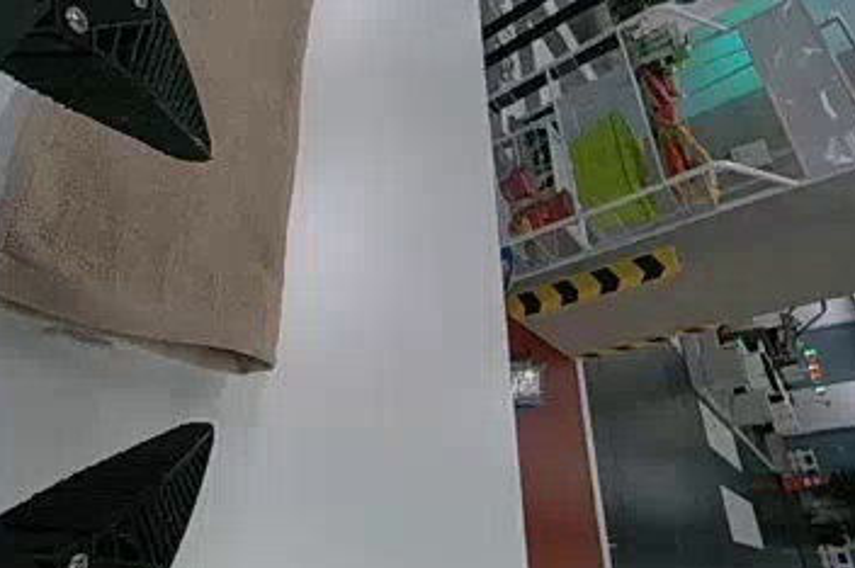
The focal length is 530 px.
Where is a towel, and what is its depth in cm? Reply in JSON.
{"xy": [134, 236], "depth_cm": 29.8}
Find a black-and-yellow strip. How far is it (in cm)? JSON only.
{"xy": [637, 273], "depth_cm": 227.5}
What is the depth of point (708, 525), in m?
4.655
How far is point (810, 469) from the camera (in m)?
10.756
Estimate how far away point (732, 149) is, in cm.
219.8
